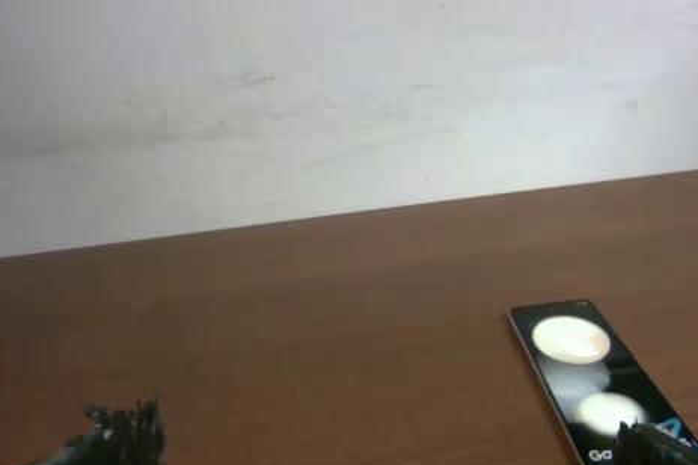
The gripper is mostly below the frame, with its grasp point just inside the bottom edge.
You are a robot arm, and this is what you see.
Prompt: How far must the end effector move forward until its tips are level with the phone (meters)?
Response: 0.183

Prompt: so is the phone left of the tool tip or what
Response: No

